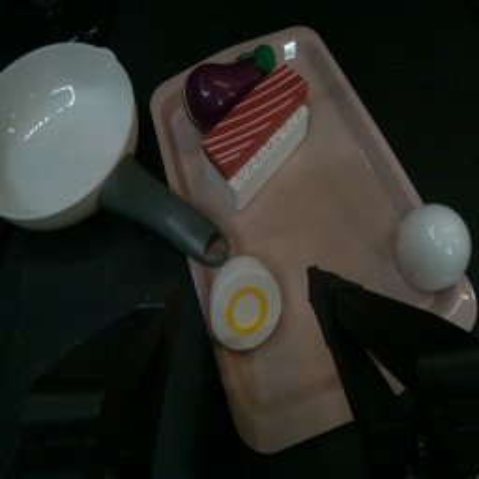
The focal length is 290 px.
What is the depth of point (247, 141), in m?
0.184
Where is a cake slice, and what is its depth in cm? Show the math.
Location: (253, 116)
Edge pixels: (221, 175), (304, 81)
Apparent span = √((304 - 221)² + (175 - 81)²) = 125 px
Real span ≈ 7.5 cm
Depth = focal length · real span / apparent span = 290 · 7.5 / 125 = 17.4 cm
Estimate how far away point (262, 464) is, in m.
0.151
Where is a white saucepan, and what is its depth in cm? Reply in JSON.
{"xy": [66, 131], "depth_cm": 22.6}
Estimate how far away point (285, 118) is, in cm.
19.5
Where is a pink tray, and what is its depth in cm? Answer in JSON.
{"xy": [356, 197], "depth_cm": 19.8}
